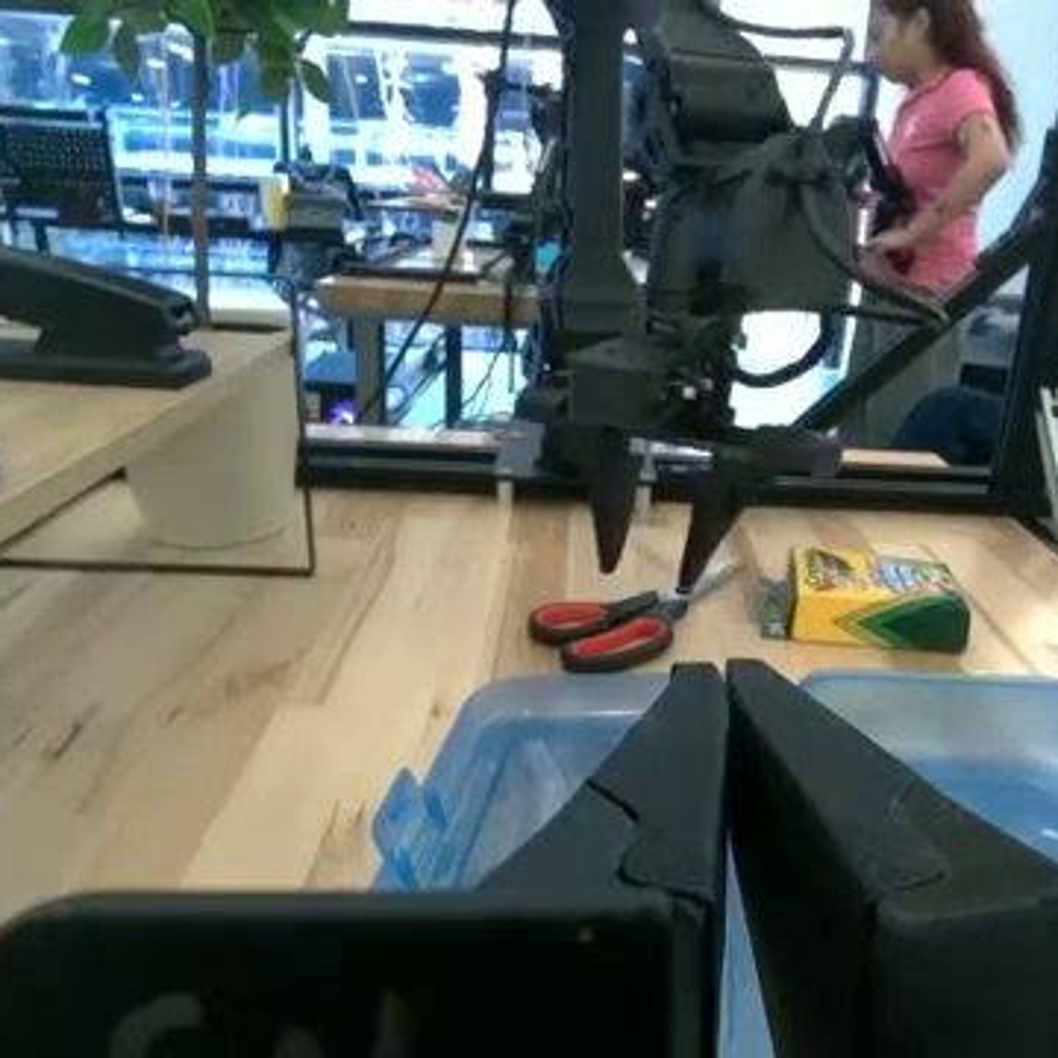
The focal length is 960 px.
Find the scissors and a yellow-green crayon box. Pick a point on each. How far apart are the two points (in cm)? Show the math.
Scissors: pixel (606, 636), depth ≈ 52.1 cm
Yellow-green crayon box: pixel (868, 601), depth ≈ 54.4 cm
Difference across the image ≈ 15.0 cm
Depth difference = 54.4 - 52.1 = 2.3 cm
Total distance = √(difference across the image² + depth difference²) = √(15.0² + 2.3²) = 15.2 cm
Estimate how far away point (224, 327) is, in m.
0.553
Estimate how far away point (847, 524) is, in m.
0.743
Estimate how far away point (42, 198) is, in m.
3.517
